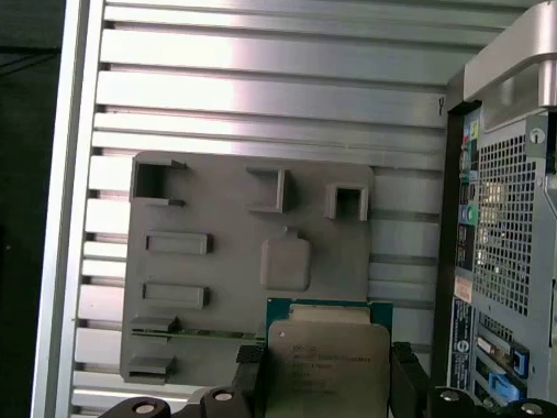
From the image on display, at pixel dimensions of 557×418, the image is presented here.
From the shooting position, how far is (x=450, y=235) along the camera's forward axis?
0.38 m

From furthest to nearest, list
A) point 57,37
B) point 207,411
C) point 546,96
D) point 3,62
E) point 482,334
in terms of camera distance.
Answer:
1. point 57,37
2. point 3,62
3. point 482,334
4. point 546,96
5. point 207,411

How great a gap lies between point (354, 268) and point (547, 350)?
0.18m

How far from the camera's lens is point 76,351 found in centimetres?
41.6

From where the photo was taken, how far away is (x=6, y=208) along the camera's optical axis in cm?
129.7

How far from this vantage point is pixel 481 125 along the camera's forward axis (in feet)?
1.09

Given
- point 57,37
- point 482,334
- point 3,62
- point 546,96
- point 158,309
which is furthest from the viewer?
point 57,37

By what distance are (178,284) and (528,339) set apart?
0.28 metres

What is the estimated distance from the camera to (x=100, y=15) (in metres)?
0.41

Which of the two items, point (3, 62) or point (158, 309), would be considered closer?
point (158, 309)

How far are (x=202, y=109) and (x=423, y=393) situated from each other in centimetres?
33.8

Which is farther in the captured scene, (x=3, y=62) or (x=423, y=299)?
(x=3, y=62)

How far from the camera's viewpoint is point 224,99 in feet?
1.33

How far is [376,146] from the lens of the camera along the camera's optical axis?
39.6cm

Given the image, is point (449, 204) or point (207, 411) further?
point (449, 204)

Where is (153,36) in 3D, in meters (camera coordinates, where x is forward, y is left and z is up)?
(0.408, 0.117, 0.162)

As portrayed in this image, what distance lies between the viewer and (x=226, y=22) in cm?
40.4

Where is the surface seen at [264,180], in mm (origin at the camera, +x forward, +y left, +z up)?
(396, 12, 26)

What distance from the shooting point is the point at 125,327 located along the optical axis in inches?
15.90

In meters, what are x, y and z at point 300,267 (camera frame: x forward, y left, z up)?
(0.255, -0.013, -0.034)

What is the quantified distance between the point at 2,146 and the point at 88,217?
1.10m

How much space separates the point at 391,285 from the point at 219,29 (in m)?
0.29

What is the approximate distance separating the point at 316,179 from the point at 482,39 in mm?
203
